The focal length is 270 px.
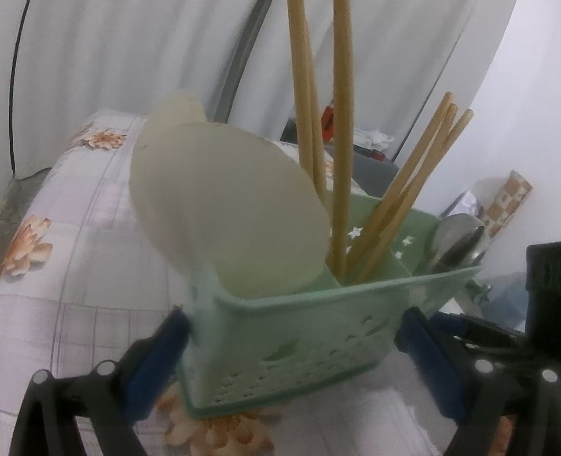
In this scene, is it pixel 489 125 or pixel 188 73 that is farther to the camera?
pixel 489 125

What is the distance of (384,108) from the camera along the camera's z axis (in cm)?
135.0

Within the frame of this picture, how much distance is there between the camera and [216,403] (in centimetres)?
14.8

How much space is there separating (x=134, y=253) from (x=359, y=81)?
4.467ft

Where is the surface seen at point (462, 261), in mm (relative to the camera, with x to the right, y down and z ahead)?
(135, 24, 165)

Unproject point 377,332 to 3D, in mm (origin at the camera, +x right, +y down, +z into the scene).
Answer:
(61, 65, 153)

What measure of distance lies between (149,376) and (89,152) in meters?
0.408

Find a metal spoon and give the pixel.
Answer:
[458, 240]

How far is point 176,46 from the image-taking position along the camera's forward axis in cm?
77.9

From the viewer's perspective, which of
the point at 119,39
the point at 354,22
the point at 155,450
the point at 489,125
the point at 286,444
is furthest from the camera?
the point at 489,125

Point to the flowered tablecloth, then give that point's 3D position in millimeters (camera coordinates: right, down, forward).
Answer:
(76, 266), at (-191, 33, 196)

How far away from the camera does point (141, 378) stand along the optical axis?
70mm

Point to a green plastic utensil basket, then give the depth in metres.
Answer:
(295, 331), 0.106 metres

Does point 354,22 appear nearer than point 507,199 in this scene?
Yes

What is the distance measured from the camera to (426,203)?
1.431m

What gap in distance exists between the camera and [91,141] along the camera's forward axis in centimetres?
36.3

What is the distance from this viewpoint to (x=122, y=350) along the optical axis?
0.164 m

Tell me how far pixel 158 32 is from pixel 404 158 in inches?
56.28

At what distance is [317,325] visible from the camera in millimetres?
110

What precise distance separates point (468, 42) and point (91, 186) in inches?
69.57

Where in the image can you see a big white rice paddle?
(229, 213)
